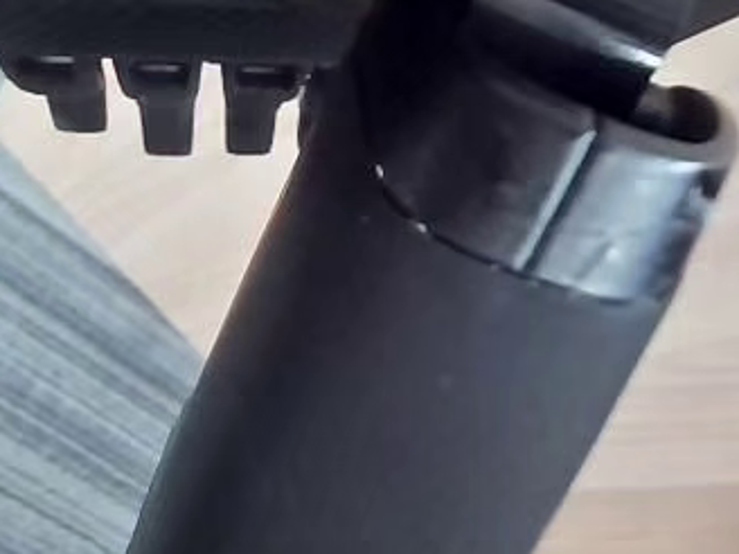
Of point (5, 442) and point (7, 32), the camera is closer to point (7, 32).
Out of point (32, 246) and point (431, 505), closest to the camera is point (431, 505).
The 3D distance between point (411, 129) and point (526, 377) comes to 19 millimetres.
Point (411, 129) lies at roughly 47 millimetres from the camera.
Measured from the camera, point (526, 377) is 50 millimetres away.
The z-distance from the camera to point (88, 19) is 65 millimetres.
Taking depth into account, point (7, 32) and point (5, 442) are 490 millimetres apart.
